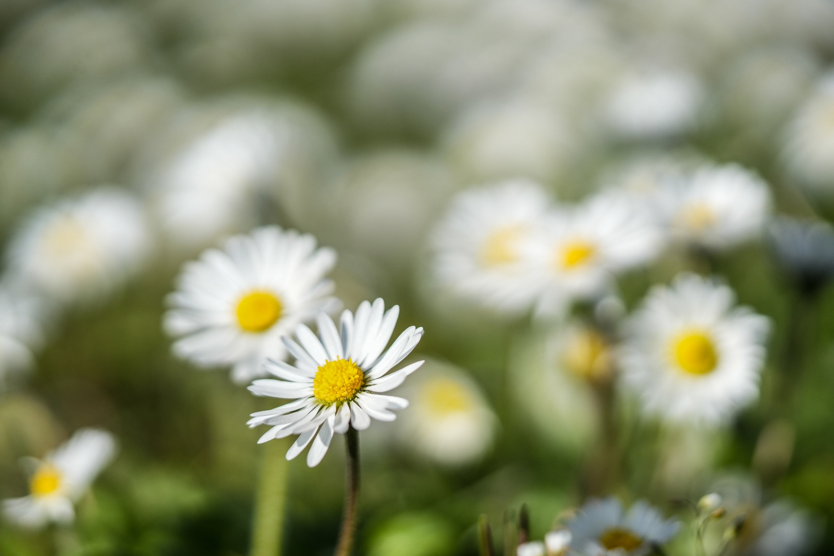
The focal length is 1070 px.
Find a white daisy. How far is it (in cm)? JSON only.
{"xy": [336, 378], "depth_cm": 11.3}
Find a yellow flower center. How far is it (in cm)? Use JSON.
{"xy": [446, 397], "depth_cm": 18.0}
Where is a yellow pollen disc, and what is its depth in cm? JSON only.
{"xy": [588, 355], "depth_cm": 16.0}
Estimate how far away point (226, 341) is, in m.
0.130
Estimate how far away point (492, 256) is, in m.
0.163
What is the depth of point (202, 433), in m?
0.200
